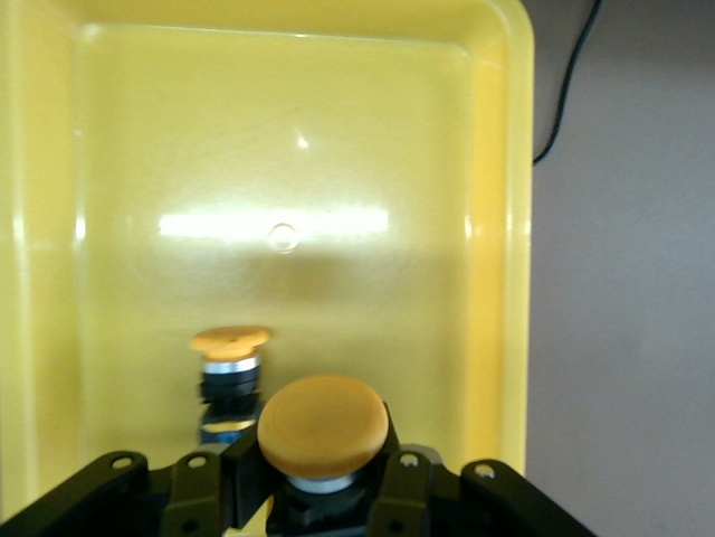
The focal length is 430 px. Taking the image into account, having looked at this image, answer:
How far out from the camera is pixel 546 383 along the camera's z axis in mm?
270

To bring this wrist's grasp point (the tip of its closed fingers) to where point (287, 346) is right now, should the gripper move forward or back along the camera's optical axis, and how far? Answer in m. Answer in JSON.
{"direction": "forward", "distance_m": 0.082}

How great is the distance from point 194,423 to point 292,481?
0.149 m

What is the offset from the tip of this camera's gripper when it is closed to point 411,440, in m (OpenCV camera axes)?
(0.042, 0.042, 0.094)

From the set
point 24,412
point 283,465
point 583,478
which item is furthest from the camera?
point 583,478

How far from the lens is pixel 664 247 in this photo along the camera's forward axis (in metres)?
0.278

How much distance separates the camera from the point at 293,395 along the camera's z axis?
13.2cm

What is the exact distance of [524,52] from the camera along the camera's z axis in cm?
22.5

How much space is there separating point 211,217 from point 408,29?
15.1 cm

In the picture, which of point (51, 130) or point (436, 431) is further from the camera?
point (436, 431)

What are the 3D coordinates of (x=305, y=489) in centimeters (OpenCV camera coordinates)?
(-1.5, 5.8, 11.4)

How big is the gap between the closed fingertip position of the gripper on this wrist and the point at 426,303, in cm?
11.1

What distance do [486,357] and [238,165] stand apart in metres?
0.178

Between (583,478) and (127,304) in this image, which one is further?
(583,478)

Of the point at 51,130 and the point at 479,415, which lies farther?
the point at 479,415

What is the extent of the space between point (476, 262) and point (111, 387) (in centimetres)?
21.5

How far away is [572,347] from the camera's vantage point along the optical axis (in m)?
0.272

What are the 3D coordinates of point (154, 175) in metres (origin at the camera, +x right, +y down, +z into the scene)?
(-0.110, -0.051, 0.230)

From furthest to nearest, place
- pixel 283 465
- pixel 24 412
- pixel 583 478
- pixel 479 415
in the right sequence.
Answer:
pixel 583 478, pixel 479 415, pixel 24 412, pixel 283 465

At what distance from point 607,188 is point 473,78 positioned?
0.361 ft

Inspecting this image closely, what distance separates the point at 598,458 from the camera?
278mm

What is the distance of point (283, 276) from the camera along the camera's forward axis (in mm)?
243

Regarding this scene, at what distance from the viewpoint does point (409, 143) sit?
0.249 meters

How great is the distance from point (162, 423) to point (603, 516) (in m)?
0.283

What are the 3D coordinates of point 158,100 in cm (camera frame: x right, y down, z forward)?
(-10.8, -9.1, 22.9)

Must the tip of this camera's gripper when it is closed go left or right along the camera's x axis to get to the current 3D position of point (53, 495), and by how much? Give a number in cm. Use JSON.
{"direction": "left", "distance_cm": 5.8}

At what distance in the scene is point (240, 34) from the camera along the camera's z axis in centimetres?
23.3
